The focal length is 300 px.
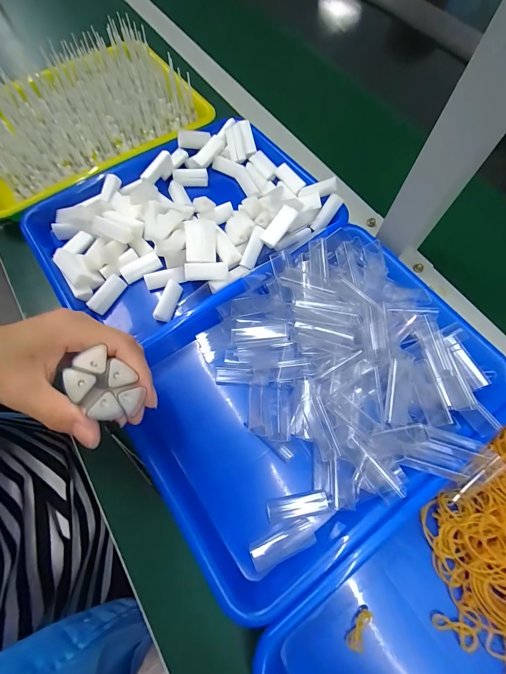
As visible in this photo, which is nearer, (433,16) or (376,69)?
(433,16)

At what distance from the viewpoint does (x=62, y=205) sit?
14.28 inches

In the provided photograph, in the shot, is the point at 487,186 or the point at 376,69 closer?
the point at 376,69

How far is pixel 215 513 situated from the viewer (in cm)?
27.3

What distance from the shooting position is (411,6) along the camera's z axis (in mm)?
870

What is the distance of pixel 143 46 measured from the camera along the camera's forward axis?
0.445 metres

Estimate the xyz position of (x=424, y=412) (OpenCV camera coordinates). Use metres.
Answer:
(0.150, 0.066, 0.263)

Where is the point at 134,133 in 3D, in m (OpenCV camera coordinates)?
(-0.162, -0.279, 0.411)

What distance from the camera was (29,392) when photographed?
0.617 feet

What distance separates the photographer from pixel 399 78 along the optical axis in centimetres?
116.0

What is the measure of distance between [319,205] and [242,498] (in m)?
0.332

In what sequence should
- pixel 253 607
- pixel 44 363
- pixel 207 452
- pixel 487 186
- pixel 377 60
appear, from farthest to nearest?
1. pixel 487 186
2. pixel 377 60
3. pixel 207 452
4. pixel 253 607
5. pixel 44 363

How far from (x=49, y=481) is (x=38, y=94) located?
48.6cm

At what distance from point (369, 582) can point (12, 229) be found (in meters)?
0.552

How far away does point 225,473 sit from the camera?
0.959ft

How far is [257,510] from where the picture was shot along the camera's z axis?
0.273 m

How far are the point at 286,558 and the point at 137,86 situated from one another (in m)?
0.619

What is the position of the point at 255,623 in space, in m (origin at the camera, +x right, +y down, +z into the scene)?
(0.002, 0.207, 0.217)

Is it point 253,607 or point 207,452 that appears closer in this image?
point 253,607

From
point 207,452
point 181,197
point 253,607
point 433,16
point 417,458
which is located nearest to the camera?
point 253,607

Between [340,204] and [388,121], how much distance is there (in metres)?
1.374

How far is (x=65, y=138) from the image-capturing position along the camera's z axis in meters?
0.398

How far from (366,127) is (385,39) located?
0.399 m
